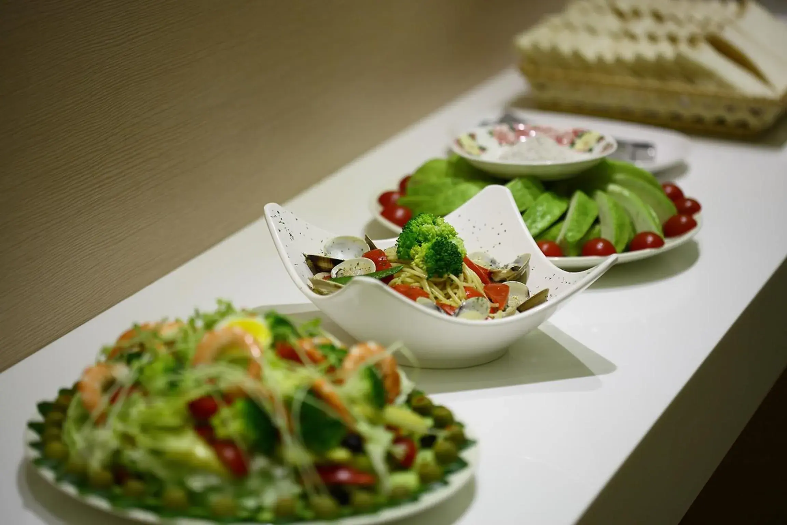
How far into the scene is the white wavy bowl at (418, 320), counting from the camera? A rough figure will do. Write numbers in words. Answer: eighty centimetres
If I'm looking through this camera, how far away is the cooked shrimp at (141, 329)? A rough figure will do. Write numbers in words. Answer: seventy-seven centimetres
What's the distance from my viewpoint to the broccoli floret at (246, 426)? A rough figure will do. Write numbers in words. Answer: sixty-nine centimetres
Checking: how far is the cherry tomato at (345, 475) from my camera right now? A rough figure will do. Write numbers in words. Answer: sixty-nine centimetres
